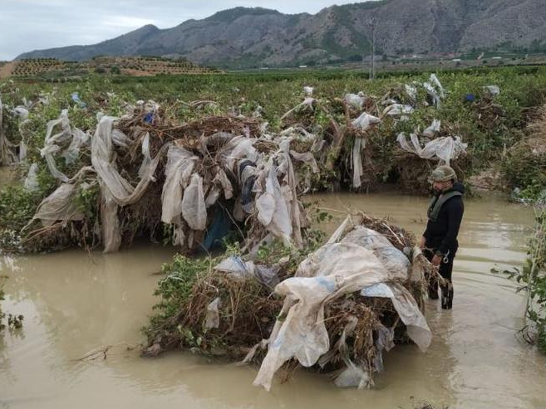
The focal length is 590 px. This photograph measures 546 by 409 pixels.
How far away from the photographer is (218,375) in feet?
13.2

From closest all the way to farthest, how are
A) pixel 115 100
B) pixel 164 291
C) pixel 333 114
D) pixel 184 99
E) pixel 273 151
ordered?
pixel 164 291
pixel 273 151
pixel 115 100
pixel 333 114
pixel 184 99

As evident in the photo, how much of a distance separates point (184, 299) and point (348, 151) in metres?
5.72

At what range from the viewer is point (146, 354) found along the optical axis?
4.29 metres

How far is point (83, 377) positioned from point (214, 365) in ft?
2.96

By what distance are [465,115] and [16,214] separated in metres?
7.71

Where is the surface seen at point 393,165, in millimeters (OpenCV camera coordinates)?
(1958, -635, 9628)

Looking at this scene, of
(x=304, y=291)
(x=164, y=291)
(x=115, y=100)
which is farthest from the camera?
(x=115, y=100)

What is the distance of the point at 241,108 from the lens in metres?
10.6

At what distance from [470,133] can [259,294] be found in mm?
7123

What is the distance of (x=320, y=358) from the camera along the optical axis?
3841mm

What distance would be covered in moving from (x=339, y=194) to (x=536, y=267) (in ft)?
17.9

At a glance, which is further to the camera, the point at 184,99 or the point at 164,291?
the point at 184,99

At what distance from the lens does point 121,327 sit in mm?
4866

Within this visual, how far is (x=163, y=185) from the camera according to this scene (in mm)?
6434

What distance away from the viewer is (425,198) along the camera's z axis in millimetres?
9426

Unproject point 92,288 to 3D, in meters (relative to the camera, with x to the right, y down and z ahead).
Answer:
(-1.77, 0.82, 5.76)

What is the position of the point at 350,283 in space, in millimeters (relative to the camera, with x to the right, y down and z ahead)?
(500, 511, 3827)

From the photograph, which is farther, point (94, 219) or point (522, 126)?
point (522, 126)

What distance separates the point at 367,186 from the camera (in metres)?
9.93

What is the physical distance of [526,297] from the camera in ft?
15.6

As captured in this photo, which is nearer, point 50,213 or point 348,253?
point 348,253

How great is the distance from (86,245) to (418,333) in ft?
13.4
